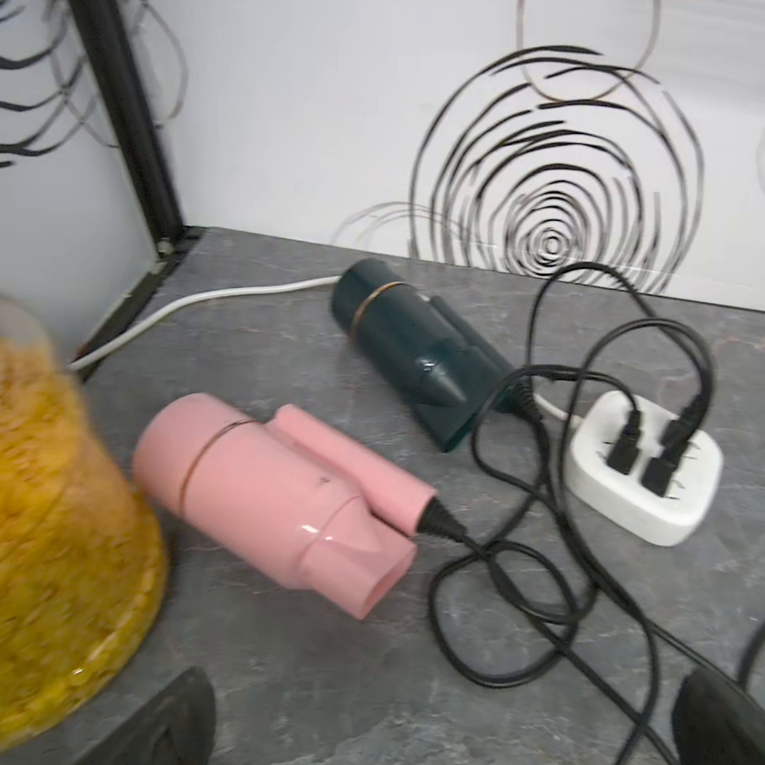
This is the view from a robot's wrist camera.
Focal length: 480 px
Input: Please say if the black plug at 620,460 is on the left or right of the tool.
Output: right
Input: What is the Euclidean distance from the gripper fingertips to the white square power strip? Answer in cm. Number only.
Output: 26.1
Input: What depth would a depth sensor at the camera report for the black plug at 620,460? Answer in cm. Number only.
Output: 33.4
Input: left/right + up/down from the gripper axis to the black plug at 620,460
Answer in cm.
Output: 12.1 to the right; 9.0 down
